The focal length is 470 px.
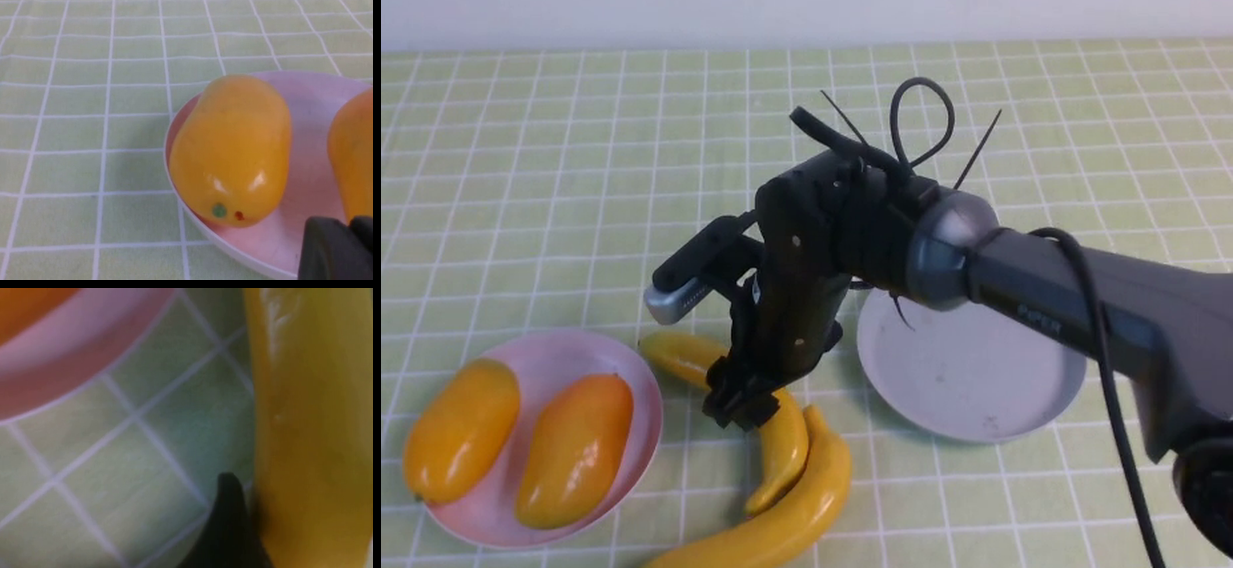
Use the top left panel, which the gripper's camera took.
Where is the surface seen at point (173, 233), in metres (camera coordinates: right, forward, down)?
(-0.007, 0.262, 0.053)

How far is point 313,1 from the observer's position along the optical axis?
0.50m

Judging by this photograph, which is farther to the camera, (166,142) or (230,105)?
(166,142)

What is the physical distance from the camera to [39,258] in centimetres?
24.6

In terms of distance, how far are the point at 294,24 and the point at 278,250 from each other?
275 mm

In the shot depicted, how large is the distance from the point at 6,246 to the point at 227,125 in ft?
0.45

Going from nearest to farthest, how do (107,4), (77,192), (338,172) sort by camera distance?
1. (338,172)
2. (77,192)
3. (107,4)

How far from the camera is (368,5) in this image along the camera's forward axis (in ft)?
1.65

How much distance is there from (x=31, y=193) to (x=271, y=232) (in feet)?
0.47

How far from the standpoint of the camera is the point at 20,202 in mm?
275

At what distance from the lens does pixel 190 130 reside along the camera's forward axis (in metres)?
0.25

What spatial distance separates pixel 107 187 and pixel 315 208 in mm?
125

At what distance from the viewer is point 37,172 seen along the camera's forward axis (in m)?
0.29

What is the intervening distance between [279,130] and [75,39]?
24.8 centimetres

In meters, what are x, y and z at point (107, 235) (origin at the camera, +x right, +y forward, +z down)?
(-0.044, 0.259, 0.054)

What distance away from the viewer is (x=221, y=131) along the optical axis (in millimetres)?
240

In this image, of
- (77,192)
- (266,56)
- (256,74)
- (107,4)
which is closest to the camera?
(77,192)

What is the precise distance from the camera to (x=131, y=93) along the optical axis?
36.6cm

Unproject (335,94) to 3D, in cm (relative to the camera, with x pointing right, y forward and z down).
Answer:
(10.9, 35.3, -3.4)

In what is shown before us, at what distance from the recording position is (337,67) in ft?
1.33

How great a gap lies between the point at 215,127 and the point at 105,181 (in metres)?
0.09

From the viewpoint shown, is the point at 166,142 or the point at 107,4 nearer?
the point at 166,142
